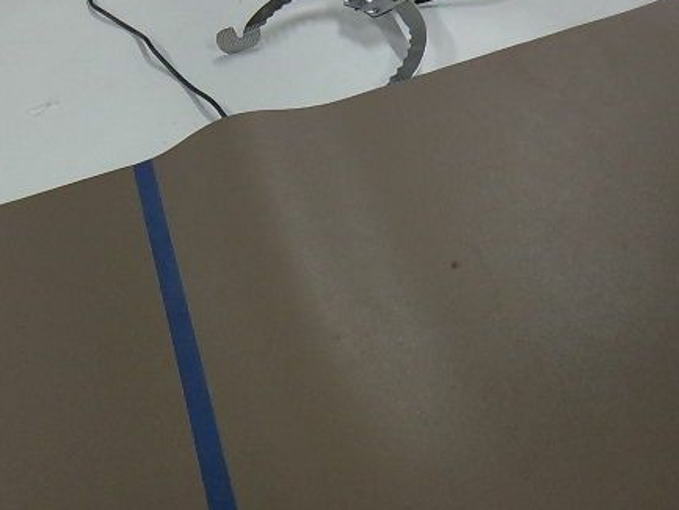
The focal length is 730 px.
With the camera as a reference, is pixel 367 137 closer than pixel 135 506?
No

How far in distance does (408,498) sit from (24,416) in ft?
0.52

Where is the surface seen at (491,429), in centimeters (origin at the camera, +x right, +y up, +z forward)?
(5.7, -6.5, 27.2)

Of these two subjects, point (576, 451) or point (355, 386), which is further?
point (355, 386)

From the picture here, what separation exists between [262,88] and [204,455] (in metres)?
0.34

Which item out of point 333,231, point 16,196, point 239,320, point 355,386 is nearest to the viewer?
point 355,386

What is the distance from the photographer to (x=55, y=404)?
297mm

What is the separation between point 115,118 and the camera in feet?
1.79

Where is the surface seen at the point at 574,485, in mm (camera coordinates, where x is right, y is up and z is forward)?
(84, -82, 257)

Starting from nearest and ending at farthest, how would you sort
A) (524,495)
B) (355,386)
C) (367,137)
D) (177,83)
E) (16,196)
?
(524,495) → (355,386) → (367,137) → (16,196) → (177,83)

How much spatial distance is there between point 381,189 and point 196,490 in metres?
0.16

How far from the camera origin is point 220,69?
566mm

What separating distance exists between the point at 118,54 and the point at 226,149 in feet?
0.91

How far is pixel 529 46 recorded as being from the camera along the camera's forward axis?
38.9cm

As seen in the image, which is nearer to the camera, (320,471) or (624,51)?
(320,471)

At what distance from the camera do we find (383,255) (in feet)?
1.06

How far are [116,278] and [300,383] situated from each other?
0.10 m

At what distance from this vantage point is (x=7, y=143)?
1.777 ft

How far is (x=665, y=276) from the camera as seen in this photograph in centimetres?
30.3

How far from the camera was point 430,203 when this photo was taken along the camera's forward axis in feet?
1.11

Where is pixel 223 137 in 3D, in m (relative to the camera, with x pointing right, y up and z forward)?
(-0.058, 0.059, 0.367)

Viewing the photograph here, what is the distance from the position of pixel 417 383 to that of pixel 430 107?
0.499 ft

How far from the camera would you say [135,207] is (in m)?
0.35
